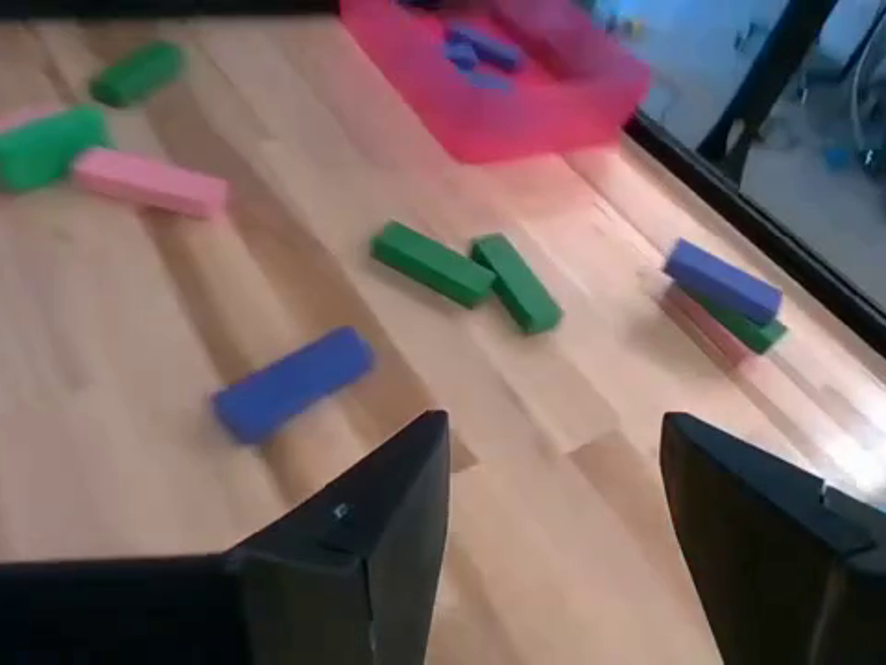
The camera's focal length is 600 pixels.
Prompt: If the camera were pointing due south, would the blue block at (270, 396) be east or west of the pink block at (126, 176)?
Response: west

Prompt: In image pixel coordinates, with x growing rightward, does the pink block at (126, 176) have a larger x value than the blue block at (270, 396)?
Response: no

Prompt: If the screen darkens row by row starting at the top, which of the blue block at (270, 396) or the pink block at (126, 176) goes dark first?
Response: the pink block

